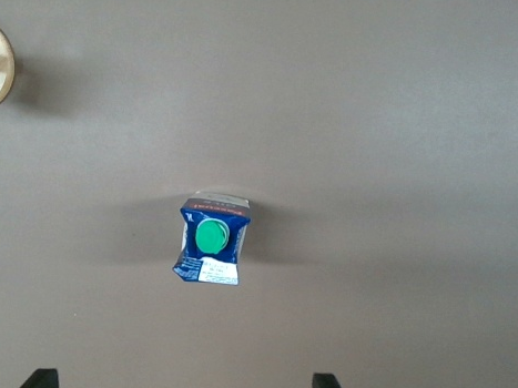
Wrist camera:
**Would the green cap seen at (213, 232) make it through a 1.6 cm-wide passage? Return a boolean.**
False

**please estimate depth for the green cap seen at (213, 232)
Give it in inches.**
16.3

